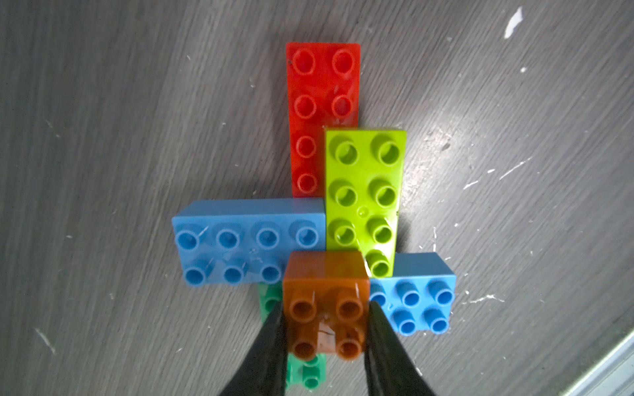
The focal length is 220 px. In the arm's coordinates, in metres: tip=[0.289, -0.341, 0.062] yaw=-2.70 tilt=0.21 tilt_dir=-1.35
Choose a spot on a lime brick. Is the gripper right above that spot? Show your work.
Lime brick: at (364, 154)
Spot straight below the gripper: (322, 315)
Gap right in the image ≈ 0.016 m
Gap up in the image ≈ 0.064 m
Image right, in the arm's axes = (cos(yaw), sin(yaw)) = (cos(-2.70), sin(-2.70)) = (-0.904, -0.427)
Image up, in the arm's axes = (-sin(yaw), cos(yaw)) = (0.427, -0.904)
Move = gap right × image right + gap up × image up = 0.016 × (-0.904, -0.427) + 0.064 × (0.427, -0.904) = (0.013, -0.065) m
New position = tip + move = (0.289, -0.341) + (0.013, -0.065) = (0.302, -0.406) m
Distance to move = √(0.013² + (-0.065)²) = 0.066 m
Lined up (within 0.02 m)? 0.066 ≥ 0.02, so no
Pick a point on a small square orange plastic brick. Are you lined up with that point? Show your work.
Small square orange plastic brick: at (327, 278)
Spot straight below the gripper: (322, 315)
Gap right in the image ≈ 0.001 m
Gap up in the image ≈ 0.027 m
Image right, in the arm's axes = (cos(yaw), sin(yaw)) = (cos(-2.70), sin(-2.70)) = (-0.904, -0.427)
Image up, in the arm's axes = (-sin(yaw), cos(yaw)) = (0.427, -0.904)
Move = gap right × image right + gap up × image up = 0.001 × (-0.904, -0.427) + 0.027 × (0.427, -0.904) = (0.011, -0.025) m
New position = tip + move = (0.289, -0.341) + (0.011, -0.025) = (0.300, -0.366) m
Distance to move = √(0.011² + (-0.025)²) = 0.027 m
Lined up (within 0.02 m)? 0.027 ≥ 0.02, so no
